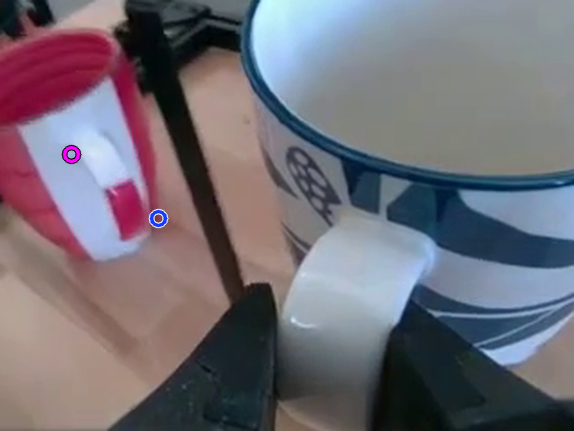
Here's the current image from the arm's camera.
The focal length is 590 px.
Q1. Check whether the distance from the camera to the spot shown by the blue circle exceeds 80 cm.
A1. no

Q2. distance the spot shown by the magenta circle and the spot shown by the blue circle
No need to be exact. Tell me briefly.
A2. Approximately 9 cm.

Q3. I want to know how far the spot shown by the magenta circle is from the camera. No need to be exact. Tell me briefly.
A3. Estimated at 25 cm.

